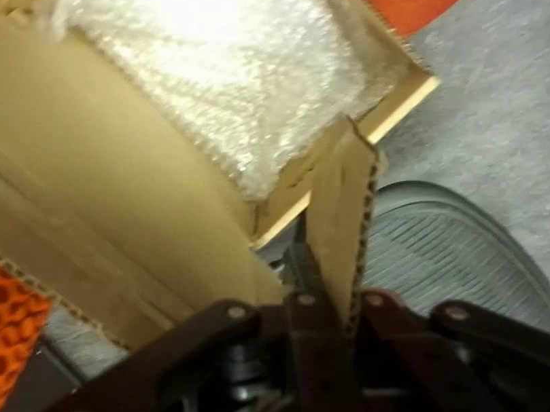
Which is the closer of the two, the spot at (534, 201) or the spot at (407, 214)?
Out of the spot at (534, 201) and the spot at (407, 214), closest to the camera is the spot at (407, 214).
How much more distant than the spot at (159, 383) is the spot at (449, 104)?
Compared with the spot at (159, 383), the spot at (449, 104) is farther from the lens by 0.841 m.
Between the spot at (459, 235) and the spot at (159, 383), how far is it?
A string stretched from the spot at (159, 383) to the spot at (459, 235) would measure 0.524 m.
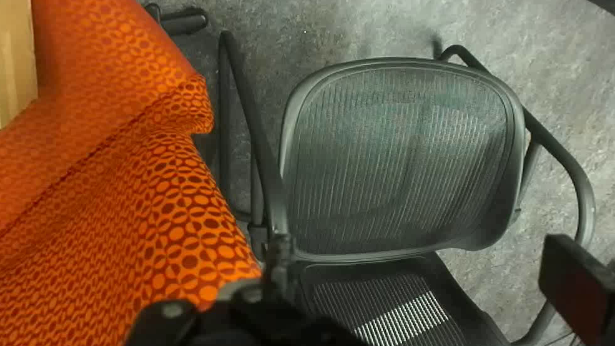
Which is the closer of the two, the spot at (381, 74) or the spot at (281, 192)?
Out of the spot at (381, 74) and the spot at (281, 192), closest to the camera is the spot at (281, 192).
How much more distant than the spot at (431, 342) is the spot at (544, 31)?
Compared with the spot at (431, 342), the spot at (544, 31) is farther from the lens by 0.406 m.
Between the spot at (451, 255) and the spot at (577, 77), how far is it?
A string stretched from the spot at (577, 77) to the spot at (451, 255) would measure 0.721 m.
